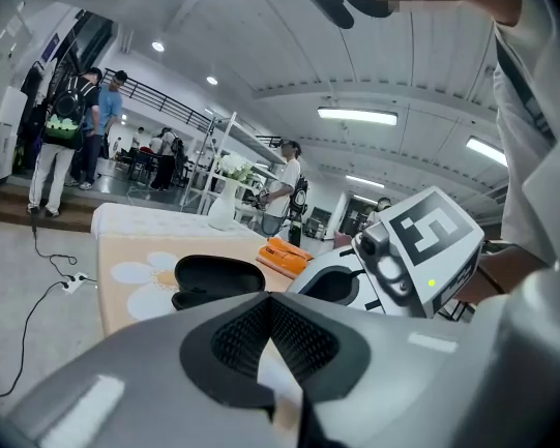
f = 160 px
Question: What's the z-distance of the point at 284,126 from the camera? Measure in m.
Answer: Roughly 3.584 m.

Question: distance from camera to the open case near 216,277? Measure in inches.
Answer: Roughly 11.0 in.

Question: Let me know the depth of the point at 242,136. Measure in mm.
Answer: Roughly 2418 mm.

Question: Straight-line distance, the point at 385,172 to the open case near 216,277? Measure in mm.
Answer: Roughly 5191 mm.

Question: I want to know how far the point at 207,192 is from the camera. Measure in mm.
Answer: Roughly 2083 mm.

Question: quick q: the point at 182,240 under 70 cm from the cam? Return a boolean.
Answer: True

